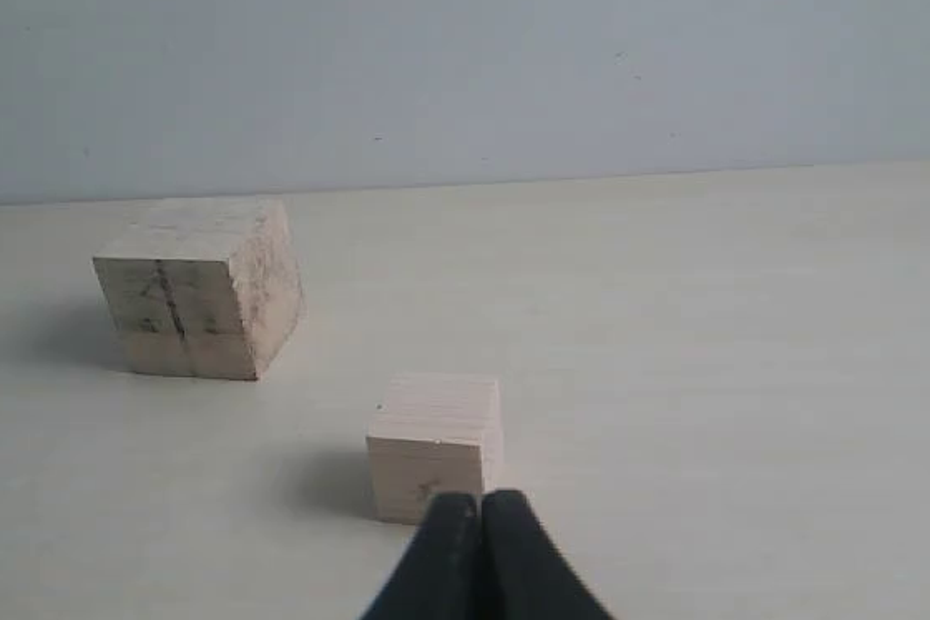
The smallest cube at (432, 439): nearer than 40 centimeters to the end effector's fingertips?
yes
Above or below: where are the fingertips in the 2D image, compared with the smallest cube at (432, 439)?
below
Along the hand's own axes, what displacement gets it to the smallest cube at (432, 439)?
left: 1.3 centimeters / down: 8.9 centimeters / forward: 20.1 centimeters
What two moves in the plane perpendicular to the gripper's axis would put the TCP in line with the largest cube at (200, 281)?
left: 13.9 centimeters / down: 5.6 centimeters
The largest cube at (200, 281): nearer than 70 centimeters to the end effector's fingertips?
yes
